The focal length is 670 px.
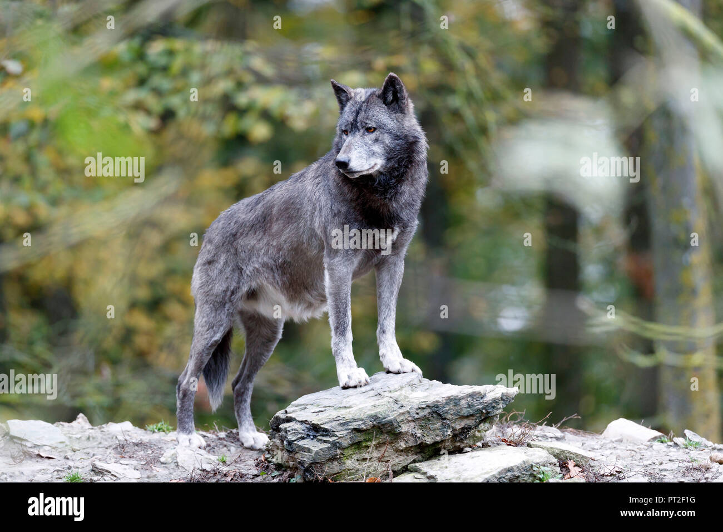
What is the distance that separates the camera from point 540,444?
5.45 m

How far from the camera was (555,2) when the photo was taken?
12.1 meters

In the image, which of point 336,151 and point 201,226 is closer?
point 336,151

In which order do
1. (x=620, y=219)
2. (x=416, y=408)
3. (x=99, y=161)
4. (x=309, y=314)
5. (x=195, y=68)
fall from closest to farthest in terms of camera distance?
(x=416, y=408)
(x=309, y=314)
(x=99, y=161)
(x=195, y=68)
(x=620, y=219)

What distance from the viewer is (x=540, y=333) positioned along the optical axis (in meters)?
12.4

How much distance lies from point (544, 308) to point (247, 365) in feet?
23.1

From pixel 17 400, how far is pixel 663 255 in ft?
30.6

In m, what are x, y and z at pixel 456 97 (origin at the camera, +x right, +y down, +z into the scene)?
(1.47, -2.59, 10.26)

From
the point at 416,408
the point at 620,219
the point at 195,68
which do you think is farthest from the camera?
the point at 620,219

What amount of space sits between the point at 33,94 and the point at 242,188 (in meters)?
5.65

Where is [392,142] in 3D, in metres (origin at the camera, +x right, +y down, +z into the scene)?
(0.26, -1.02, 5.55)

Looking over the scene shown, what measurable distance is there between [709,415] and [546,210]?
17.4 feet

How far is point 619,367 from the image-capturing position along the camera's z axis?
14266mm

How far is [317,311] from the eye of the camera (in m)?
6.36

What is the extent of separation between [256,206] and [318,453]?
105 inches

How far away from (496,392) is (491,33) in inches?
376

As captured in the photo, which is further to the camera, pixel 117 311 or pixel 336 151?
pixel 117 311

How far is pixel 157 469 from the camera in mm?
5676

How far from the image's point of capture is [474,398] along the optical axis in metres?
5.11

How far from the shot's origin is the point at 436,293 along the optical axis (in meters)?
12.0

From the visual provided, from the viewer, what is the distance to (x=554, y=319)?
12.1m

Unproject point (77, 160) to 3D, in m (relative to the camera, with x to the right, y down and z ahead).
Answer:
(-4.23, -1.57, 9.94)
